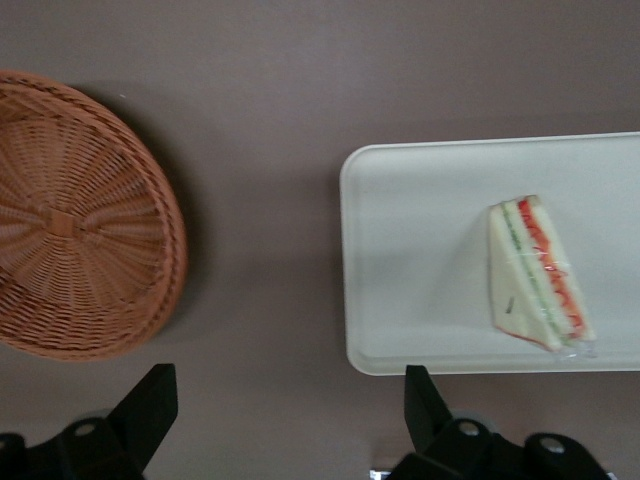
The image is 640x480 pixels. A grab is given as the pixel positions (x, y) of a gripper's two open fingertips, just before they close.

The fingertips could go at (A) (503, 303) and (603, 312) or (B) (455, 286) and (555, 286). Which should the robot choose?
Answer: A

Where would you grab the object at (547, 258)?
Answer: [[512, 343], [595, 317]]

